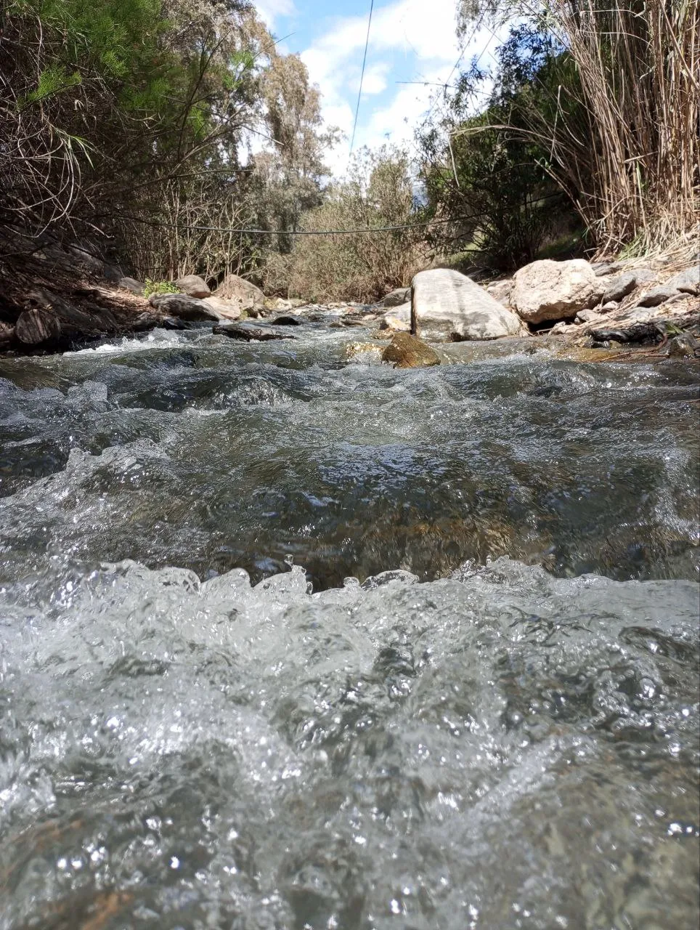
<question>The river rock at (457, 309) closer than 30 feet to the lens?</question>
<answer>Yes</answer>
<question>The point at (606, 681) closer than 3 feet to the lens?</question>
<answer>No</answer>
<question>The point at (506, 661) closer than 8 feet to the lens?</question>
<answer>Yes</answer>
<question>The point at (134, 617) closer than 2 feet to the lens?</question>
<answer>No</answer>
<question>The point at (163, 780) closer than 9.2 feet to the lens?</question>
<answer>Yes</answer>
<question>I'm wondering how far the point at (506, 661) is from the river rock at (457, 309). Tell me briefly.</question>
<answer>~11.5 feet</answer>
